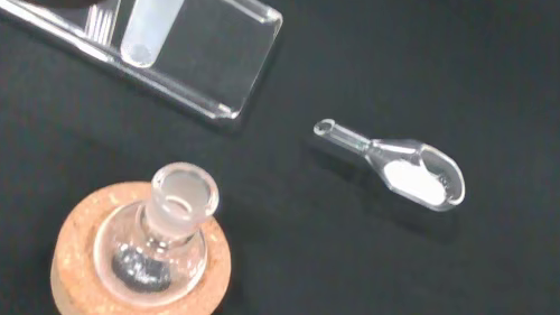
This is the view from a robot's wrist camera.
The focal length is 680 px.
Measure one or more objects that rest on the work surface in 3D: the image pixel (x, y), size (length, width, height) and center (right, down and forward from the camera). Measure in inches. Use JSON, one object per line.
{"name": "glass weighing funnel", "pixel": [412, 169], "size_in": [4.2, 1.1, 0.9], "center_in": [2.8, 0.1, 17.0]}

